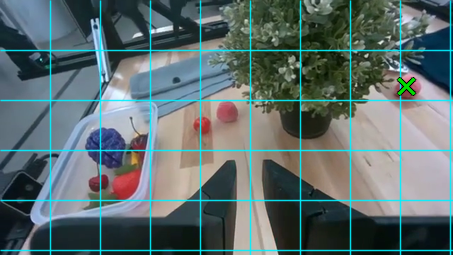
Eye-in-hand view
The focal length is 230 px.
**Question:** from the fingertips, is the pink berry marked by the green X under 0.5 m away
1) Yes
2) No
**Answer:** 1)

